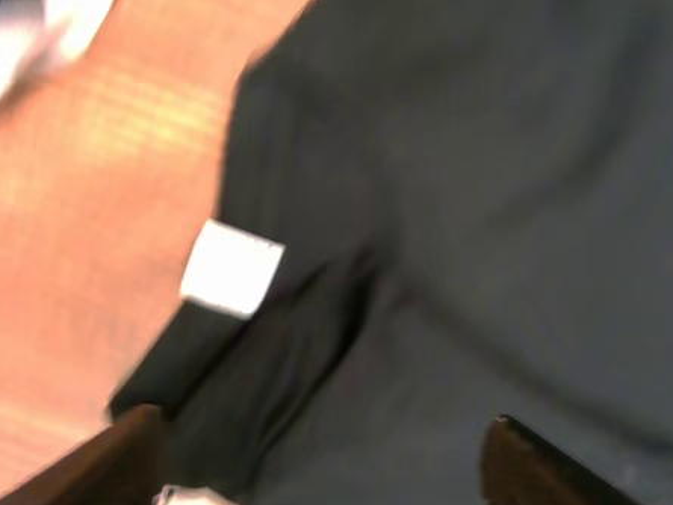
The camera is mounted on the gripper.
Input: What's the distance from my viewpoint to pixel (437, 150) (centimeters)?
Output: 22 cm or so.
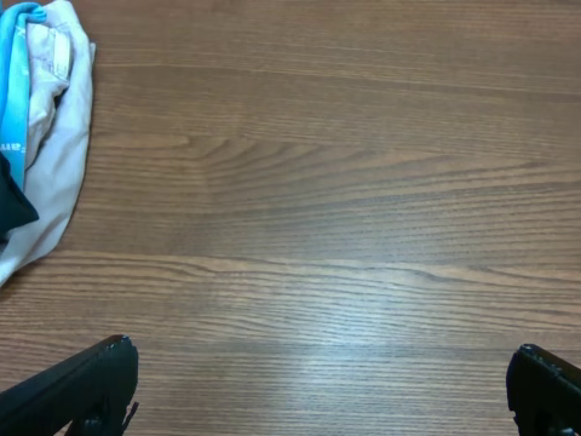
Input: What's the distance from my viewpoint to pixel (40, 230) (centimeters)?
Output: 33 cm or so.
